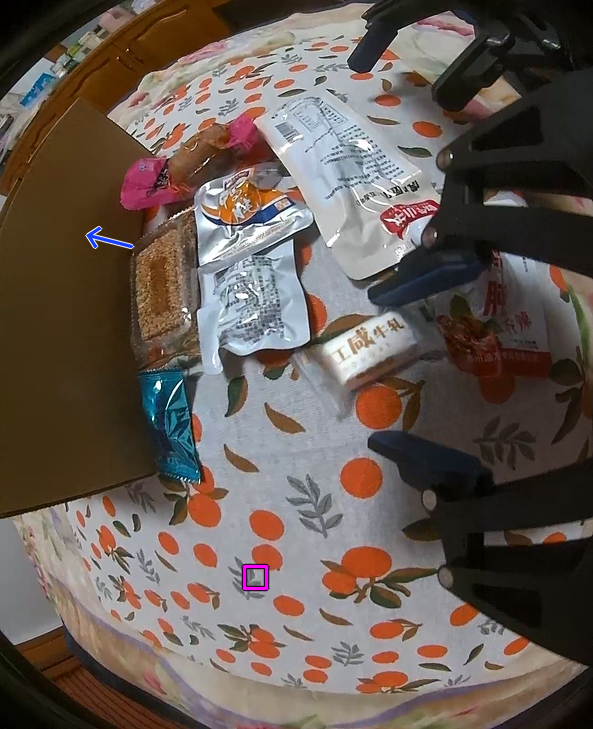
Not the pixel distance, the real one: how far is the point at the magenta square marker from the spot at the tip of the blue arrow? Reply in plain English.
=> A straight line from the point at the magenta square marker to the spot at the tip of the blue arrow would be 25.1 cm long.
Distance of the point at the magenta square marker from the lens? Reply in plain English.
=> From where the picture was taken, the point at the magenta square marker is about 14.1 cm away.
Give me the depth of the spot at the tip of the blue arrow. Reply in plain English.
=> The camera is separated from the spot at the tip of the blue arrow by 13.1 cm.
